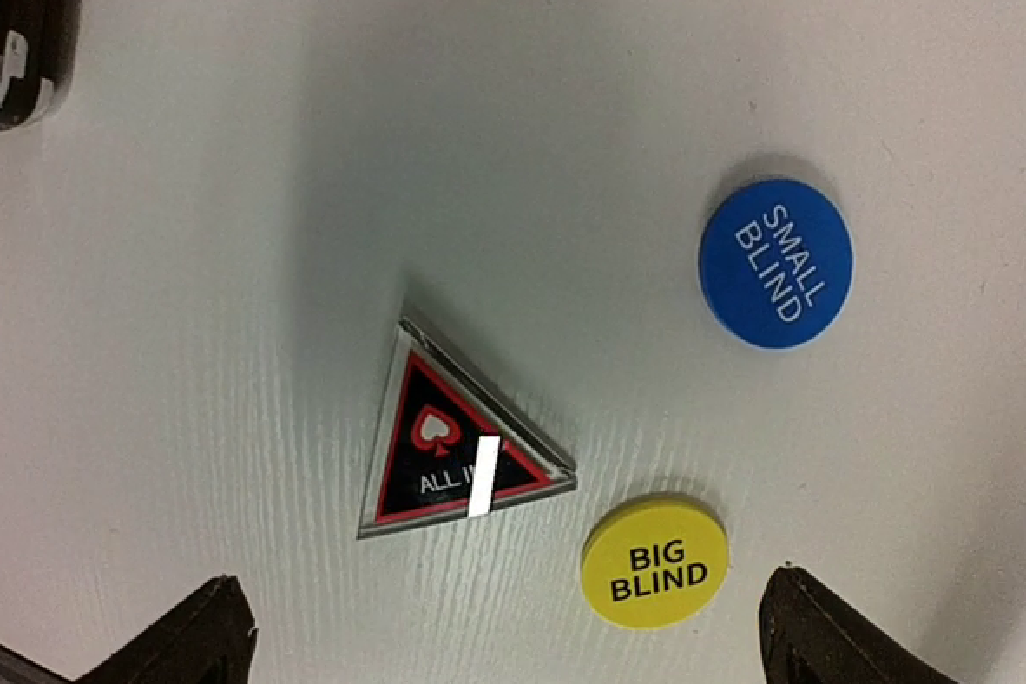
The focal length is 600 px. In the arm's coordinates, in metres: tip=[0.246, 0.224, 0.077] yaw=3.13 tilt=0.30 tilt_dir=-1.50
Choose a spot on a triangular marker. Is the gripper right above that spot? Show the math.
Triangular marker: pixel (440, 408)
Where the gripper would land: (508, 452)
Error right in the picture ≈ -0.019 m
Error up in the picture ≈ 0.014 m
Picture right, in the arm's axes = (cos(yaw), sin(yaw)) = (cos(3.13), sin(3.13)) = (-1.000, 0.012)
Picture up, in the arm's axes = (-sin(yaw), cos(yaw)) = (-0.012, -1.000)
Move = error right · picture right + error up · picture up = -0.019 · (-1.000, 0.012) + 0.014 · (-0.012, -1.000) = (0.019, -0.014) m
Target = tip + move = (0.246, 0.224) + (0.019, -0.014) = (0.265, 0.210) m
Distance to move = √(0.019² + (-0.014)²) = 0.024 m
Lined up (within 0.02 m)? 0.024 ≥ 0.02, so no
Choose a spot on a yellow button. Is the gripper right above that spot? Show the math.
Yellow button: pixel (655, 556)
Where the gripper would land: (508, 452)
Error right in the picture ≈ 0.046 m
Error up in the picture ≈ -0.038 m
Picture right, in the arm's axes = (cos(yaw), sin(yaw)) = (cos(3.13), sin(3.13)) = (-1.000, 0.012)
Picture up, in the arm's axes = (-sin(yaw), cos(yaw)) = (-0.012, -1.000)
Move = error right · picture right + error up · picture up = 0.046 · (-1.000, 0.012) + (-0.038) · (-0.012, -1.000) = (-0.046, 0.039) m
Target = tip + move = (0.246, 0.224) + (-0.046, 0.039) = (0.200, 0.263) m
Distance to move = √((-0.046)² + 0.039²) = 0.060 m
Lined up (within 0.02 m)? 0.060 ≥ 0.02, so no
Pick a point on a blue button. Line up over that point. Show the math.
Blue button: pixel (775, 245)
Where the gripper would land: (508, 452)
Error right in the picture ≈ 0.078 m
Error up in the picture ≈ 0.060 m
Picture right, in the arm's axes = (cos(yaw), sin(yaw)) = (cos(3.13), sin(3.13)) = (-1.000, 0.012)
Picture up, in the arm's axes = (-sin(yaw), cos(yaw)) = (-0.012, -1.000)
Move = error right · picture right + error up · picture up = 0.078 · (-1.000, 0.012) + 0.060 · (-0.012, -1.000) = (-0.079, -0.059) m
Target = tip + move = (0.246, 0.224) + (-0.079, -0.059) = (0.167, 0.165) m
Distance to move = √((-0.079)² + (-0.059)²) = 0.099 m
Lined up already (within 0.02 m)? 0.099 ≥ 0.02, so no
